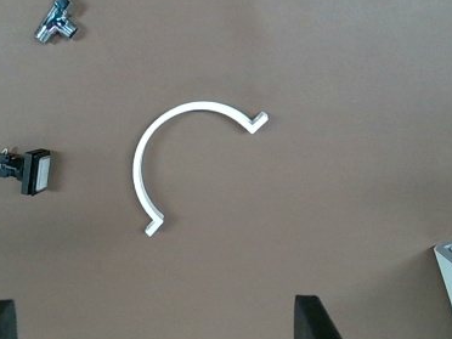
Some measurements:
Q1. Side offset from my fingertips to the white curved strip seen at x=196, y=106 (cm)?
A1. About 2.0 cm to the right.

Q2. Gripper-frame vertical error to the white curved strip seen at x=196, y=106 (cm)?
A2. It's 5.5 cm up in the gripper's frame.

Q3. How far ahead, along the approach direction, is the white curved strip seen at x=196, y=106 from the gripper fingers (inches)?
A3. About 15.4 in along the axis.

